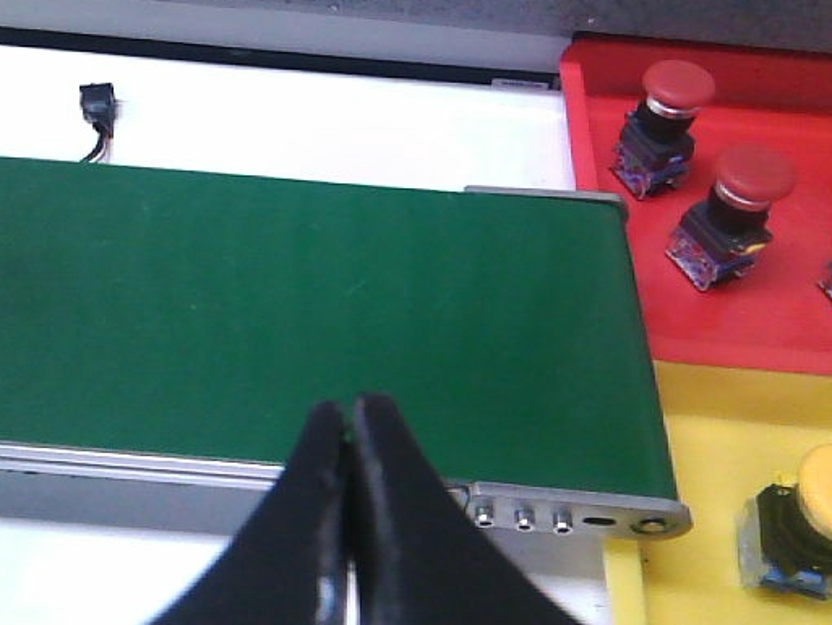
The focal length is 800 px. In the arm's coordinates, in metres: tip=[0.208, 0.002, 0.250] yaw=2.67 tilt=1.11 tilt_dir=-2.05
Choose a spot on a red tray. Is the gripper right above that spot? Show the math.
Red tray: pixel (774, 312)
Where the gripper would land: below the image
Error right in the image ~ 0.221 m
Error up in the image ~ 0.208 m
Image right, in the arm's axes = (cos(yaw), sin(yaw)) = (cos(2.67), sin(2.67)) = (-0.891, 0.454)
Image up, in the arm's axes = (-sin(yaw), cos(yaw)) = (-0.454, -0.891)
Move = error right * image right + error up * image up = 0.221 * (-0.891, 0.454) + 0.208 * (-0.454, -0.891) = (-0.291, -0.085) m
New position = tip + move = (0.208, 0.002) + (-0.291, -0.085) = (-0.083, -0.083) m
Length of the move = sqrt((-0.291)**2 + (-0.085)**2) = 0.303 m
Lined up (within 0.02 m)? 0.303 >= 0.02, so no
